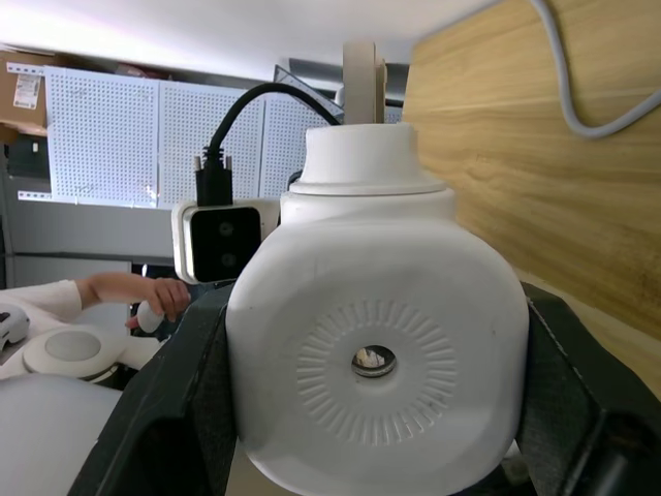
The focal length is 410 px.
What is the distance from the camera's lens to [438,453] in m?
0.077

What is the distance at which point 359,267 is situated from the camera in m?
0.071

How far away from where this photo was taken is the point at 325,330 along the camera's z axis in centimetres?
7.4

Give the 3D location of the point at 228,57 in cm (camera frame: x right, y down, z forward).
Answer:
(-27.5, -51.2, 105.5)

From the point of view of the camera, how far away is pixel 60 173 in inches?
58.37

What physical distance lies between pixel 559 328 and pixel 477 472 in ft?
0.107

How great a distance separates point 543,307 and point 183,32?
0.945 metres

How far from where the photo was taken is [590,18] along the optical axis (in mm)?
292

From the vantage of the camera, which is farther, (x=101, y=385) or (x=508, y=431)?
(x=101, y=385)

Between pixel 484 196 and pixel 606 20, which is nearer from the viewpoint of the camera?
pixel 606 20

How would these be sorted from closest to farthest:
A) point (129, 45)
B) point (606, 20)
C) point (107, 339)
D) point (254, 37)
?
point (606, 20)
point (107, 339)
point (254, 37)
point (129, 45)

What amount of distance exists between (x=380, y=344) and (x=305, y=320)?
0.015 m

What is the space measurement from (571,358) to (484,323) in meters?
0.014

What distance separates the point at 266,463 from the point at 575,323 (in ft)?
0.210

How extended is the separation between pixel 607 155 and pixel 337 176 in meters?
0.273

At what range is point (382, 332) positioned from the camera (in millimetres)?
75

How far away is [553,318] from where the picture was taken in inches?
2.89

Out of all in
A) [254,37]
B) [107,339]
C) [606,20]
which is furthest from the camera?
[254,37]

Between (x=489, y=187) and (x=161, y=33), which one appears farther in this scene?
(x=161, y=33)

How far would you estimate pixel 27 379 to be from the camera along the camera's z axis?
0.278 metres

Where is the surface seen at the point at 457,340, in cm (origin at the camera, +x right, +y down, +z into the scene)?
(2.3, 1.6, 7.3)

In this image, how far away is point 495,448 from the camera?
3.03 inches

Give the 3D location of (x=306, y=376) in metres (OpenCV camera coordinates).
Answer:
(-0.005, 0.024, 0.076)
